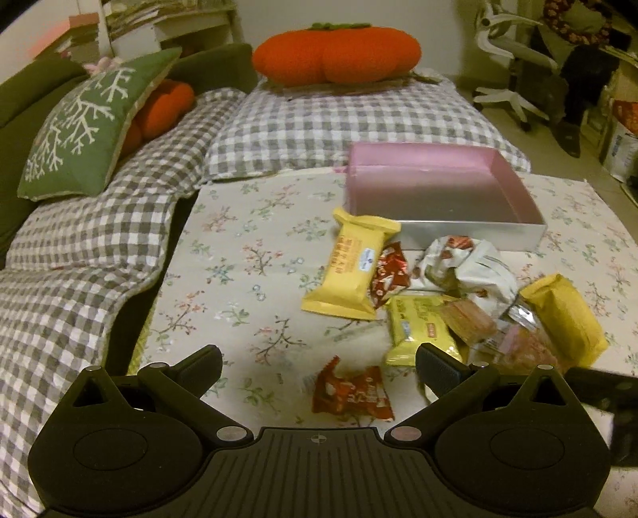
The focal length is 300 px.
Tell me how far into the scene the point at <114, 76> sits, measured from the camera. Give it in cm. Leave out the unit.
39.9
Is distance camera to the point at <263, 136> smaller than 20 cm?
No.
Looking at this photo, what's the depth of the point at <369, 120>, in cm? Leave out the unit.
45.6
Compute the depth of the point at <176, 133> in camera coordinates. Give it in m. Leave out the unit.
0.531
